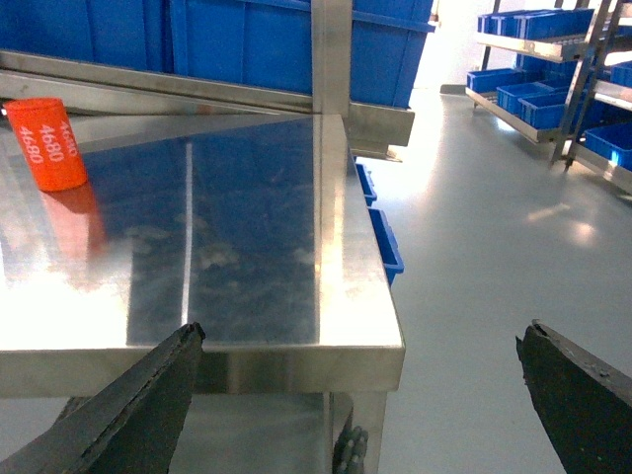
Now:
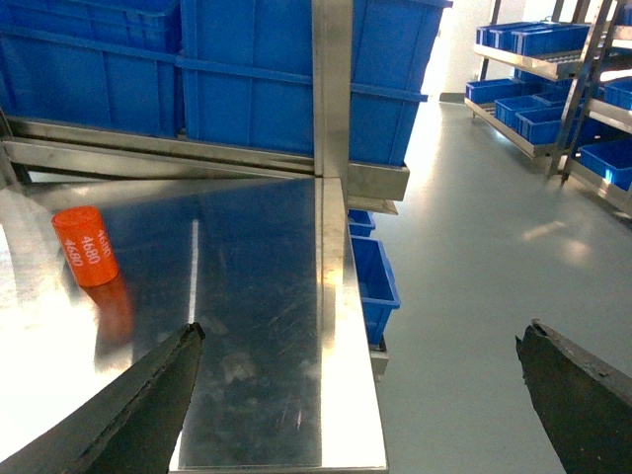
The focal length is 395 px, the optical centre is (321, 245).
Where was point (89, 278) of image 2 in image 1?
[51, 181]
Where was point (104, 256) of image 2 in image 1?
[68, 155]
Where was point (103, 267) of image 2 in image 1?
[67, 168]
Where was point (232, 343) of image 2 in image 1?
[213, 235]
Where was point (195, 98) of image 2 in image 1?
[183, 28]
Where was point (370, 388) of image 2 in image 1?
[378, 273]
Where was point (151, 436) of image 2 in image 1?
on the gripper
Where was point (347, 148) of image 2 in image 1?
[347, 79]
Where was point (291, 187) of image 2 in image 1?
[287, 120]
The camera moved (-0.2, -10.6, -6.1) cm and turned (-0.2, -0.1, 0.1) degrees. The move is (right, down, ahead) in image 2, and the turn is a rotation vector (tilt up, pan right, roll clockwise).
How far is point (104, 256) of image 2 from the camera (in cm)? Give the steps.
Same point in image 1: (68, 155)
Lens distortion: small
Without the rotation = (68, 155) rotated by (0.2, 0.1, -0.1) degrees = (69, 154)
Shift in y = 154 - 256 = -102 px
Pixels from centre = 154 - 245 = -91 px
Depth = (focal length * move down - pixels from centre * move ahead) / shift = (395 * (-10.6) - (-91) * (-6.1)) / (-102) = (-4187 - 555.1) / (-102) = -4742.1 / (-102) = 46.5 cm
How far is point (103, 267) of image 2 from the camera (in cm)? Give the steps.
Same point in image 1: (67, 168)
Lens distortion: small
Without the rotation = (67, 168) rotated by (0.2, 0.1, -0.1) degrees = (68, 167)
Shift in y = 167 - 267 = -100 px
Pixels from centre = 167 - 245 = -78 px
Depth = (focal length * move down - pixels from centre * move ahead) / shift = (395 * (-10.6) - (-78) * (-6.1)) / (-100) = (-4187 - 475.8) / (-100) = -4662.8 / (-100) = 46.6 cm
